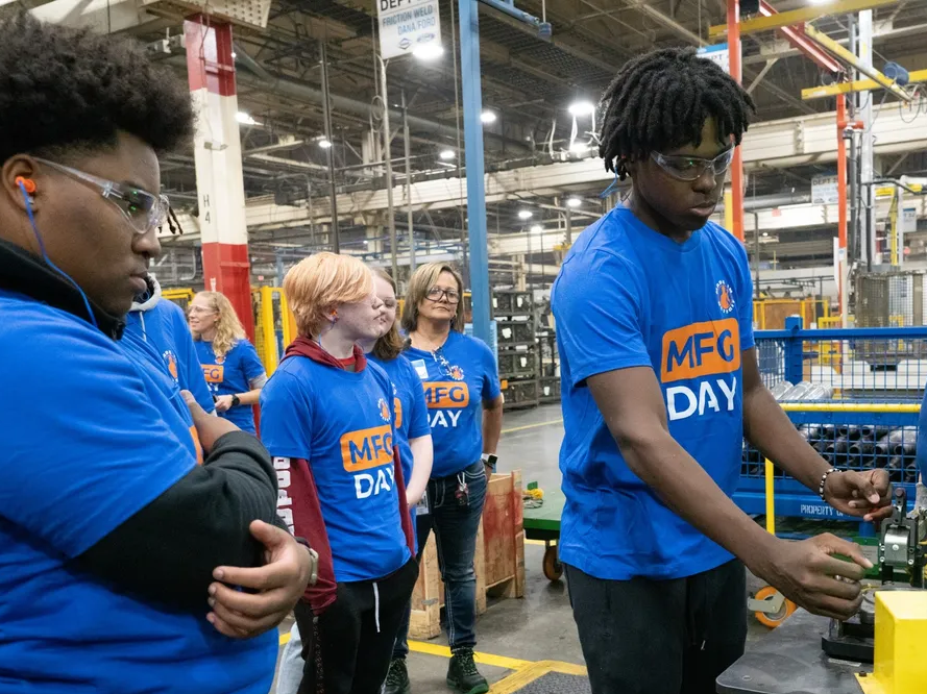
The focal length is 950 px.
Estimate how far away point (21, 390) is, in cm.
103.1
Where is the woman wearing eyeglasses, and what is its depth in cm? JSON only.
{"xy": [454, 454], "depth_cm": 293.4}
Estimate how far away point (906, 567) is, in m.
1.42
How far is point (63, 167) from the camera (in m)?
1.14
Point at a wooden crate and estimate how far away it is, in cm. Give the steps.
Location: (485, 560)
Edge pixels: (414, 639), (519, 472)
Apparent span = √((519 - 414)² + (639 - 472)²) = 197 px
Real span ≈ 75.0 cm
Depth = focal length × real span / apparent span = 950 × 75.0 / 197 = 361.7 cm
